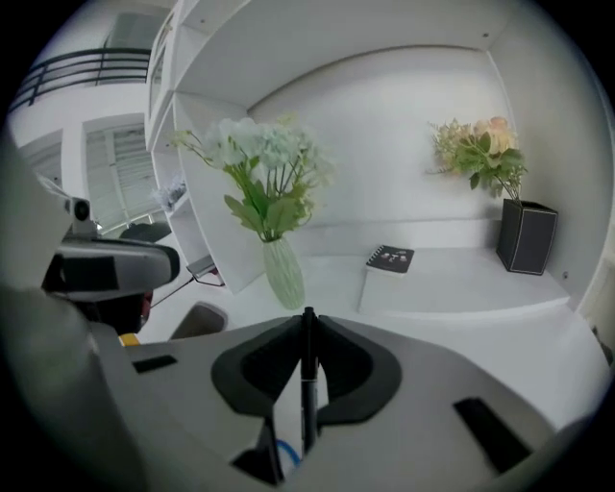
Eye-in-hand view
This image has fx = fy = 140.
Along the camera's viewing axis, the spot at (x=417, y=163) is ten inches out.
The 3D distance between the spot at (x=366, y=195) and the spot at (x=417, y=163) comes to five inches.
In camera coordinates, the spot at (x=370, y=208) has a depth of thirteen inches.
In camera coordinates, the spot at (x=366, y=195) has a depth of thirteen inches.
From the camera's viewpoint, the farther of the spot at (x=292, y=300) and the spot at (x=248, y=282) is the spot at (x=248, y=282).
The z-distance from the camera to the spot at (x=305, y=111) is twelve inches.
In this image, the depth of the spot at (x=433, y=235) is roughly eleven inches.
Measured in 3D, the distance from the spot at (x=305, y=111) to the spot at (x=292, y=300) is eighteen inches.
